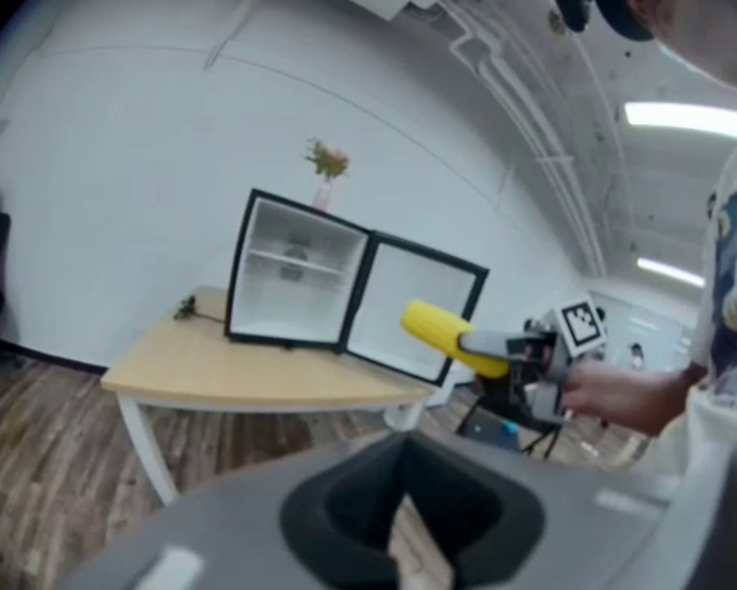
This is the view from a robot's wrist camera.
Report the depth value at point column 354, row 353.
approximately 0.740 meters
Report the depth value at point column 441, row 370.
approximately 0.671 meters
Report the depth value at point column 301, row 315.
approximately 0.969 meters
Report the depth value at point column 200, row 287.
approximately 1.144 meters
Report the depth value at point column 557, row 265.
approximately 3.076 meters
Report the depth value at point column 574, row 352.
approximately 0.174 meters
